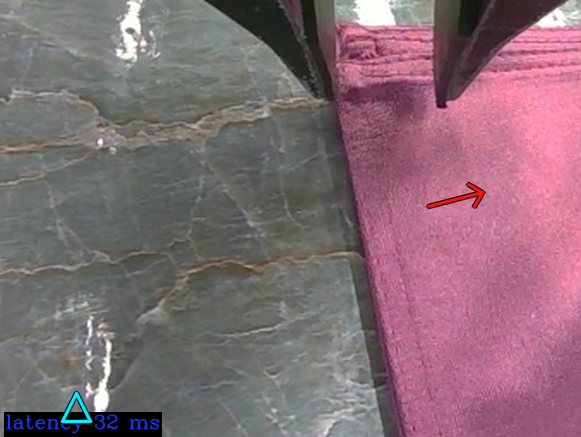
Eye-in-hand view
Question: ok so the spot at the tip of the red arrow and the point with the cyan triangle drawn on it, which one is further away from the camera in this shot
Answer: the spot at the tip of the red arrow

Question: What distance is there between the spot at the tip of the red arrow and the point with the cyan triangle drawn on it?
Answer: 9.3 cm

